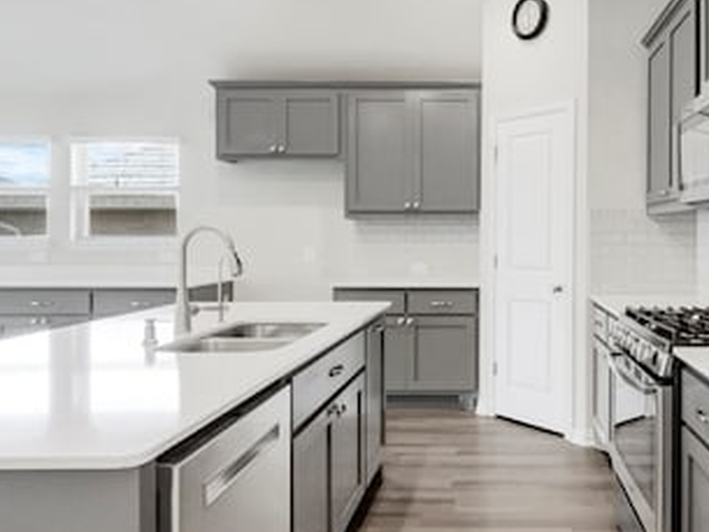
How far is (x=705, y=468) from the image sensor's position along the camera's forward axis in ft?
5.76

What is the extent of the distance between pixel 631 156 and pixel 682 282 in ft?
2.71

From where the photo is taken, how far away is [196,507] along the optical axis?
56.5 inches

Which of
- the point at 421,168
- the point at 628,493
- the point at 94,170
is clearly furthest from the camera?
the point at 94,170

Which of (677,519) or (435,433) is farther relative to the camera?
(435,433)

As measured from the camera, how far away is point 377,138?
5.42 meters

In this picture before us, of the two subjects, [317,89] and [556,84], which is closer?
[556,84]

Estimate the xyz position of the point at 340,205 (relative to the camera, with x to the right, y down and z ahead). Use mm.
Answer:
(-68, -521, 5914)

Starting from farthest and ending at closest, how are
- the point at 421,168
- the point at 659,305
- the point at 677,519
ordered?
the point at 421,168 → the point at 659,305 → the point at 677,519

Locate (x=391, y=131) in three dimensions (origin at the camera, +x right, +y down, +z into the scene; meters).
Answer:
(0.33, -1.07, 5.38)

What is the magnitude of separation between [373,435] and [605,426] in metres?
1.12

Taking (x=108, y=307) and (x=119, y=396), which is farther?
(x=108, y=307)

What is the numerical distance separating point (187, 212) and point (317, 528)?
13.8 ft

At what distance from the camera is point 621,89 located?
3887 millimetres

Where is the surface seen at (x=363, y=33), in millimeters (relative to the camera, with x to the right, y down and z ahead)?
(102, -1753, 5153)

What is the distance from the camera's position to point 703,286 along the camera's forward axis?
365 centimetres

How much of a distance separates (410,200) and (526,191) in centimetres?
123

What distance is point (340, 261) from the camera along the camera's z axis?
19.5ft

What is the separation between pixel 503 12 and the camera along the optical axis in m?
4.51

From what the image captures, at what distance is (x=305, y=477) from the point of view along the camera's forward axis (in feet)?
7.37

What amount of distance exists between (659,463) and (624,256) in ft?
6.90

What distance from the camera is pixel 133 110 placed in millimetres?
6201

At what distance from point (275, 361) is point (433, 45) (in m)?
3.78
